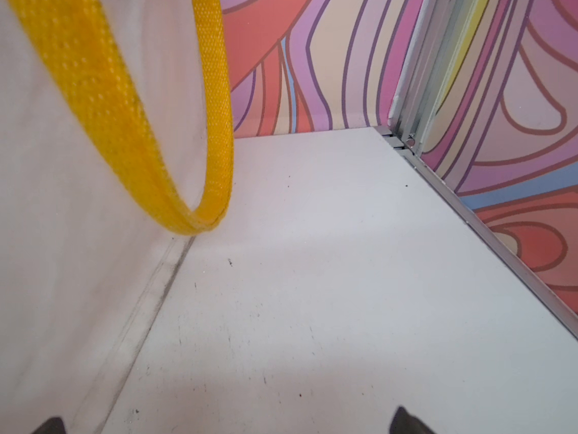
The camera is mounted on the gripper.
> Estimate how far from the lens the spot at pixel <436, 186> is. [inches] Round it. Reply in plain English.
Seen from the camera, the spot at pixel <436, 186> lies at a depth of 17in.
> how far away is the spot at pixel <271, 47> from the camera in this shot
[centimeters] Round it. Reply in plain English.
The distance between the lens and the spot at pixel <271, 47> is 40cm.
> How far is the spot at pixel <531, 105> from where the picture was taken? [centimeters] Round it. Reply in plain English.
From the viewpoint of this photo, the spot at pixel <531, 105> is 35cm away.
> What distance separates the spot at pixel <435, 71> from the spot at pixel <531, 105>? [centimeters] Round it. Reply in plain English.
The Euclidean distance from the spot at pixel <435, 71> to the spot at pixel <531, 105> measures 13cm.
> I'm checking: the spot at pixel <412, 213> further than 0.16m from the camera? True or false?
true
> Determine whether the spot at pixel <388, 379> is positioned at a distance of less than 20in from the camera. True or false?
true
